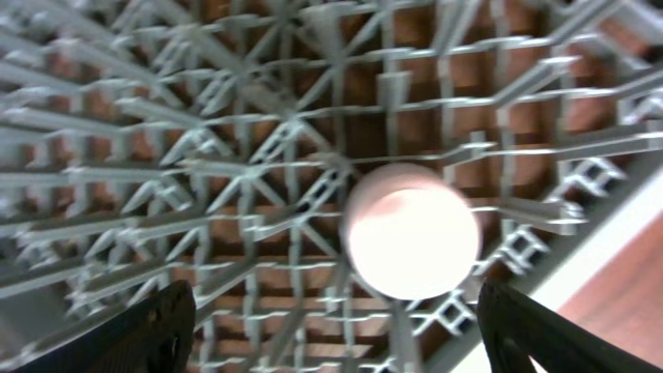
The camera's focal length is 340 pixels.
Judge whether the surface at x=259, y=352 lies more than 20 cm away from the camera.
yes

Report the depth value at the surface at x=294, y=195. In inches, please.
10.0 in or so.

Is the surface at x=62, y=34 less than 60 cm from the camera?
yes

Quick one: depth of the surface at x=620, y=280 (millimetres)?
That's 231 mm.

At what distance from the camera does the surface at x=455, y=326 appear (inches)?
It's roughly 9.3 in from the lens.

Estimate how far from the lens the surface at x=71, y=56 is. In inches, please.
Estimated at 11.2 in.

